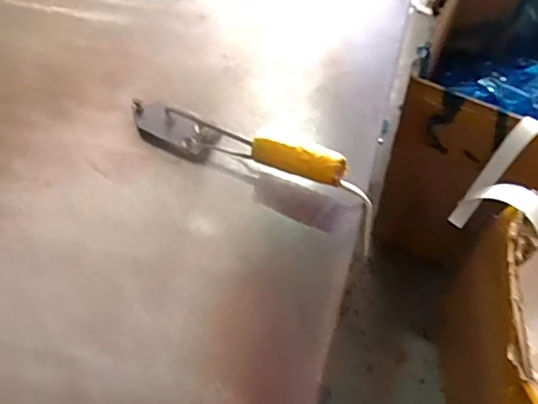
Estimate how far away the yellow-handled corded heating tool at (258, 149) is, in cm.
59.2
